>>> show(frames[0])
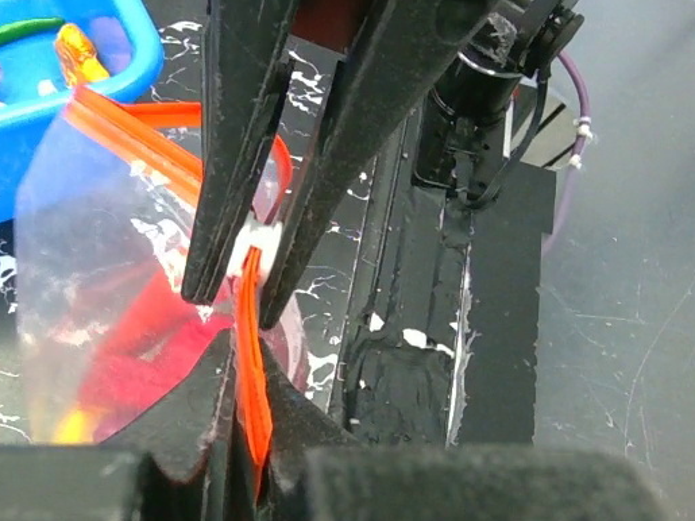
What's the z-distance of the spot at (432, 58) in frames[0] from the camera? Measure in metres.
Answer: 0.105
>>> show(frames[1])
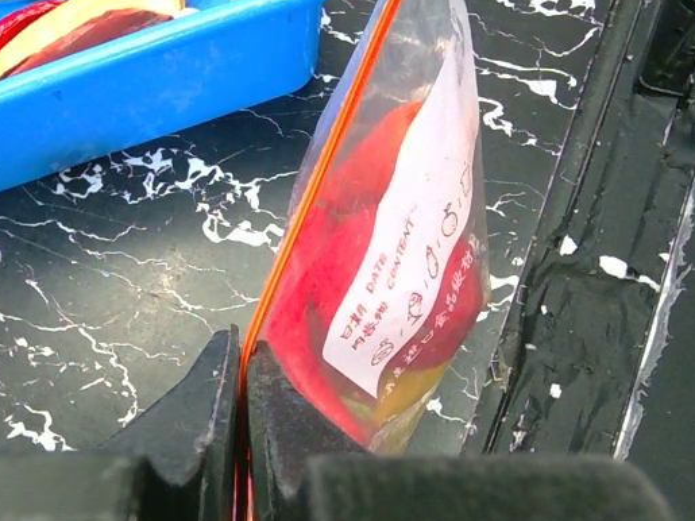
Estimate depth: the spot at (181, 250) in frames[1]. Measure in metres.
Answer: 0.409
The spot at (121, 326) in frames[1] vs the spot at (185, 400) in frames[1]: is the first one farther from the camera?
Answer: yes
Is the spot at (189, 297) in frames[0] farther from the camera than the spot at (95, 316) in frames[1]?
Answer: no
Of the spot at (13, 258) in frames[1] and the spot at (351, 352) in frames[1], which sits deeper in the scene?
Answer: spot at (13, 258) in frames[1]
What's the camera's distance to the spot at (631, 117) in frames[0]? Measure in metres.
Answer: 0.565
